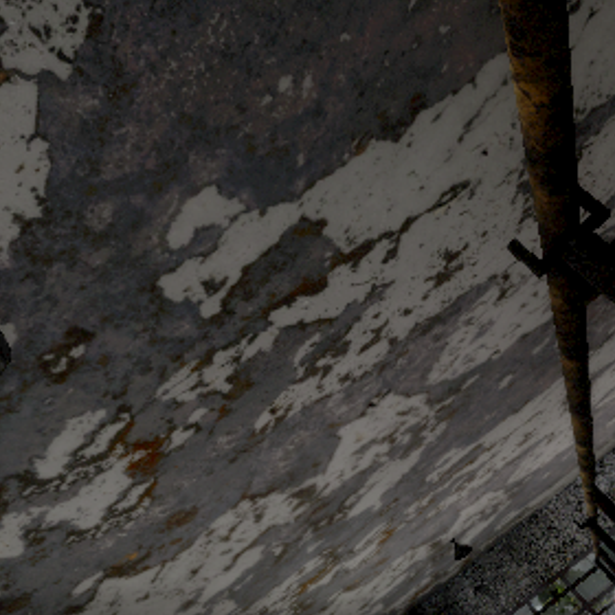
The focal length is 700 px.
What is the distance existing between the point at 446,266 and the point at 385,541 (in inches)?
313

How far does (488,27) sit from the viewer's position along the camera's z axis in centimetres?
533

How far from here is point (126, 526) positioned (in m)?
7.03

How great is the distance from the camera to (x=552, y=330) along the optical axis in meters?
10.5

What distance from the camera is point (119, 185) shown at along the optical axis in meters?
4.32

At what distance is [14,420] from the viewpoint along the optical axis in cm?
507

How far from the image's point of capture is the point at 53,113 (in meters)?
3.81

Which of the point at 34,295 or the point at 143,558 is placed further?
the point at 143,558

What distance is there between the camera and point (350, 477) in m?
9.84

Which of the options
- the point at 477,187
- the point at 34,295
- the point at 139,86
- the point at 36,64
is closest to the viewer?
the point at 36,64

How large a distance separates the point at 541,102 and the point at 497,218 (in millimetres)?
5691

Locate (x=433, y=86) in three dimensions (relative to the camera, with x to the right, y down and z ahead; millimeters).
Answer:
(910, -1529, 5398)

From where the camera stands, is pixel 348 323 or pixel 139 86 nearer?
pixel 139 86

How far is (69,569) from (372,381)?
3.90 meters

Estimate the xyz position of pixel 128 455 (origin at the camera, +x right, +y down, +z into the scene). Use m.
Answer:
(-1.62, 1.37, 6.21)

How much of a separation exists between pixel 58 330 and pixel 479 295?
5.04 m

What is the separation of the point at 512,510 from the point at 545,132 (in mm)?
18946

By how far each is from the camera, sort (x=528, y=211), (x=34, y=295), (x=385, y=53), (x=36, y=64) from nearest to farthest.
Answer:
(x=36, y=64)
(x=34, y=295)
(x=385, y=53)
(x=528, y=211)

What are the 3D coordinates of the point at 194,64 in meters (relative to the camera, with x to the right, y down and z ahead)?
(-0.62, -1.28, 4.12)

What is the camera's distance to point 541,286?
910cm

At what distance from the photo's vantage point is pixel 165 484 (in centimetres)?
694

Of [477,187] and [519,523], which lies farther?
[519,523]

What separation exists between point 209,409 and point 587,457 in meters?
3.31
